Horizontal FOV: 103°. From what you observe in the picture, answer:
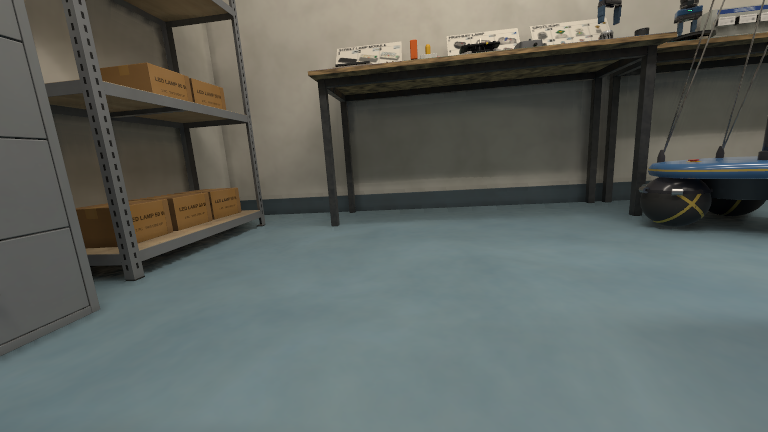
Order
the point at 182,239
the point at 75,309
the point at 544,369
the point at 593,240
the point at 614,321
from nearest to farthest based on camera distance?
1. the point at 544,369
2. the point at 614,321
3. the point at 75,309
4. the point at 593,240
5. the point at 182,239

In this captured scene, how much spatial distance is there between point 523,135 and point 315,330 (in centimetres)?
188.8

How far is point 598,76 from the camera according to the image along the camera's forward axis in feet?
5.938

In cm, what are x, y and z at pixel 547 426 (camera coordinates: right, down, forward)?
(21.6, 27.9, 40.6)

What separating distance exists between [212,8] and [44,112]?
1270 millimetres

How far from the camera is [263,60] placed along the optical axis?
2.142 metres

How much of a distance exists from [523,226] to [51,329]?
5.478ft

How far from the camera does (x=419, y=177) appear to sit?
2157 millimetres

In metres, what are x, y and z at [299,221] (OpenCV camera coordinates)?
(-0.549, 0.036, 1.990)

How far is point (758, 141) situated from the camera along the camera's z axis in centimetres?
185.9

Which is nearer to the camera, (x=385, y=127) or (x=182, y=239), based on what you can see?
(x=182, y=239)

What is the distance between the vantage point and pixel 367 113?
212.0cm

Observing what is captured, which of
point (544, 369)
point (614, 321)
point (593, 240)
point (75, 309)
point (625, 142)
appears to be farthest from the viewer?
point (625, 142)

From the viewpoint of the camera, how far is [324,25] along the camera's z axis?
6.721ft

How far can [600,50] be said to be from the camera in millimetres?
1435

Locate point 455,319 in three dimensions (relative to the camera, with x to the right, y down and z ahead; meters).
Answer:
(0.160, 0.231, 0.684)

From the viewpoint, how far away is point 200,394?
50.5 cm

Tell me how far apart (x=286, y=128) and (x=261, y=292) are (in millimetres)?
1604

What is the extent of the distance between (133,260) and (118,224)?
0.132m

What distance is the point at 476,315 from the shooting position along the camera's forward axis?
2.282 ft

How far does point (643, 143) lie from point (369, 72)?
1.382 meters

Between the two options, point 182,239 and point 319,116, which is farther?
point 319,116

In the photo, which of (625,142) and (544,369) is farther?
(625,142)
